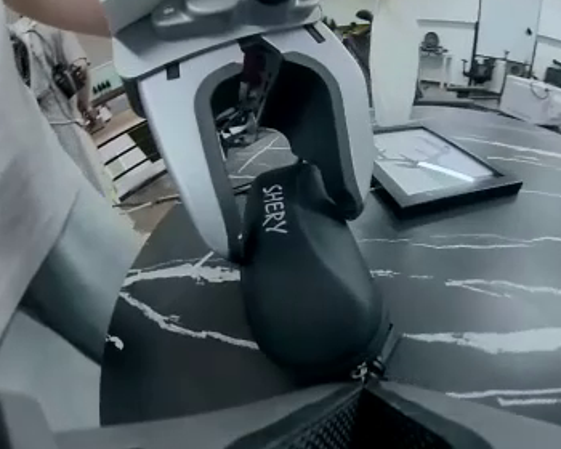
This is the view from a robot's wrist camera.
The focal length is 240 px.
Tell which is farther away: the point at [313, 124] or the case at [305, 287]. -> point at [313, 124]
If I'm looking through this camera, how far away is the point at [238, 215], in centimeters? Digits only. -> 11.4
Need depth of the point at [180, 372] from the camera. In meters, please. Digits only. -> 0.138
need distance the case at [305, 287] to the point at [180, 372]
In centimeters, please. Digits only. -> 10.7
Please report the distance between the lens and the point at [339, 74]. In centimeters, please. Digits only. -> 12.3
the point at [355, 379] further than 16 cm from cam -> Nope.
